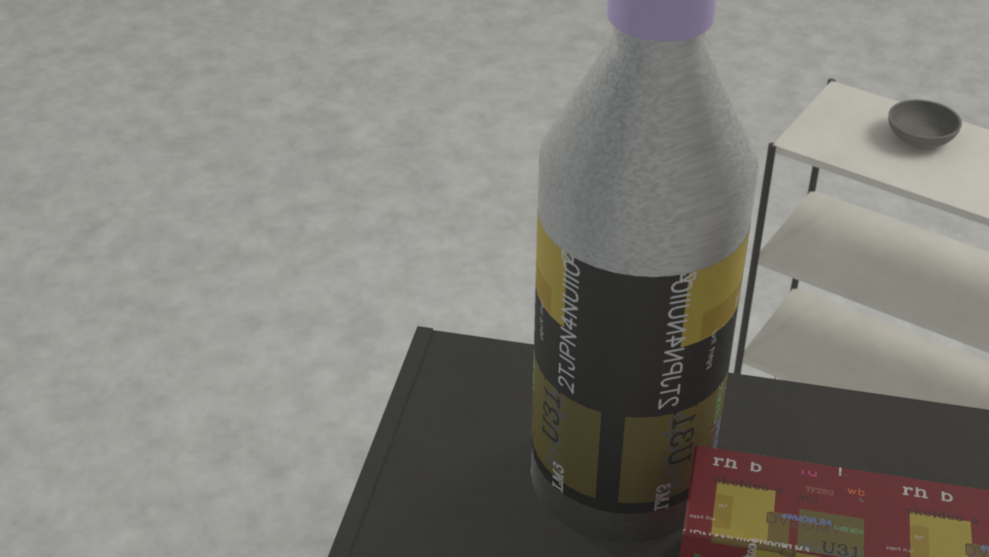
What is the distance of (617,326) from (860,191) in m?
2.663

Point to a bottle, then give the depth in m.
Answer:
[637, 274], 0.400 m

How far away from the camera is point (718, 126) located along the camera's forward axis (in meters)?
0.389

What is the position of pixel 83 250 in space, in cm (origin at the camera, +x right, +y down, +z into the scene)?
(-84.1, -5.7, 280.1)

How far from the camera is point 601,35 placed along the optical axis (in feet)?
11.431

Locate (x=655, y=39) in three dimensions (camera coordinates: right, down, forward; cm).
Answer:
(4.4, -6.5, 37.1)

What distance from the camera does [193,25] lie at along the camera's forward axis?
3.522m

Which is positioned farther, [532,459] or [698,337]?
[532,459]

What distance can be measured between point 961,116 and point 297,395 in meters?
1.718

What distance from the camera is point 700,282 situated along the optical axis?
0.406 metres

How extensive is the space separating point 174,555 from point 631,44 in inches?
77.25

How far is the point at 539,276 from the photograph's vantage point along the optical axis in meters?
0.434

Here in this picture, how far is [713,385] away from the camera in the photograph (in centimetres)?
44.4

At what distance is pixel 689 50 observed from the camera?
37.8cm

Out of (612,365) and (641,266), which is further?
(612,365)

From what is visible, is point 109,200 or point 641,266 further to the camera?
point 109,200

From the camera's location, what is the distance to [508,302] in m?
2.675

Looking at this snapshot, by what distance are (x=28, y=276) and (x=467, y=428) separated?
2403 millimetres
